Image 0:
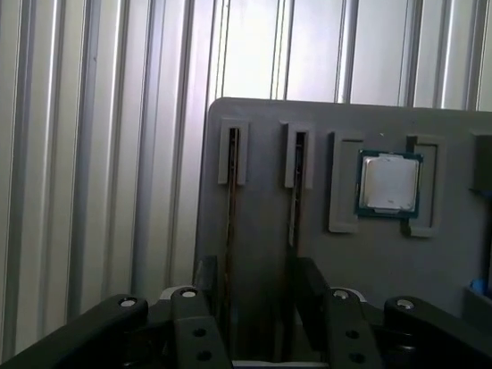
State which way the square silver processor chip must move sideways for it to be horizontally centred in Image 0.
Left.
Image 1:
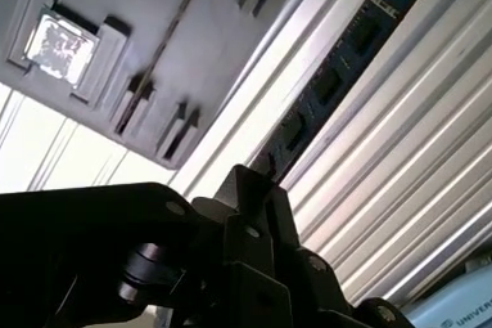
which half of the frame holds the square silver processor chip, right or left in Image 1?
Left.
